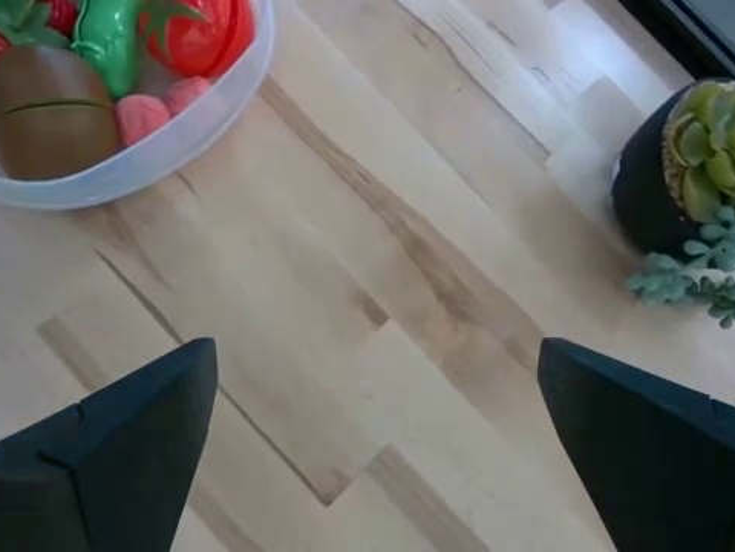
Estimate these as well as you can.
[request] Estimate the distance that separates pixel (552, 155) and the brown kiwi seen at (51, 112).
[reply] around 10.5 in
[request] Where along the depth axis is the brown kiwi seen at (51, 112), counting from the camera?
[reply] around 8.1 in
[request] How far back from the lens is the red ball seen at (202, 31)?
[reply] around 8.9 in
